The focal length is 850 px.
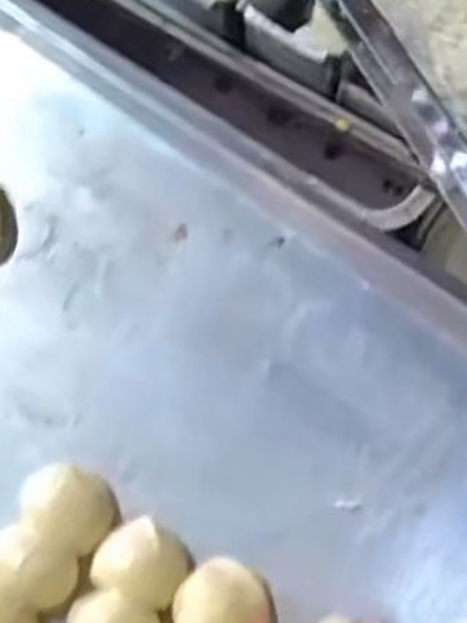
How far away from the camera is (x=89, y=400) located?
21.32 inches

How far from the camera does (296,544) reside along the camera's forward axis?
0.506 metres

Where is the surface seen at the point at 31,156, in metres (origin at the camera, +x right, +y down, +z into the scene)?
(-0.138, -0.105, 0.604)

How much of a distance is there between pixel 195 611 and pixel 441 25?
0.345 meters

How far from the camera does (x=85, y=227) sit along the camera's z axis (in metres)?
0.582

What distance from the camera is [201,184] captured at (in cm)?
58.6

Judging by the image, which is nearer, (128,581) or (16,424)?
(128,581)

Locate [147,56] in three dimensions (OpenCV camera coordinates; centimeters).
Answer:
(-7.1, -21.3, 73.7)

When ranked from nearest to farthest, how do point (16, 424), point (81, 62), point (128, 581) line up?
1. point (128, 581)
2. point (16, 424)
3. point (81, 62)

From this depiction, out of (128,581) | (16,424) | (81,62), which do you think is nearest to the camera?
(128,581)

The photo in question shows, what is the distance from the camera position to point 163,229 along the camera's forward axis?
577 mm

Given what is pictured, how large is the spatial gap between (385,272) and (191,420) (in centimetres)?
15.6

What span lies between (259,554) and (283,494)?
1.54 inches

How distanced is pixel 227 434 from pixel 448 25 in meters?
0.266

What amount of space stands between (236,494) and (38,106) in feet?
1.014

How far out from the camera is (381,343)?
0.543 meters

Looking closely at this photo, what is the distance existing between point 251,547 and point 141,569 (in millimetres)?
68

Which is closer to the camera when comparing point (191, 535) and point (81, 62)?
point (191, 535)

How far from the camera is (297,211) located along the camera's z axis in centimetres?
55.8

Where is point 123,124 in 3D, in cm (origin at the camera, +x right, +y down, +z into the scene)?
(-7.6, -12.9, 61.0)

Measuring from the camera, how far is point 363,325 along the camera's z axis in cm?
54.8

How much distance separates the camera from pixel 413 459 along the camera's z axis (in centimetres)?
51.7

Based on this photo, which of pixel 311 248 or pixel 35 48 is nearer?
pixel 311 248
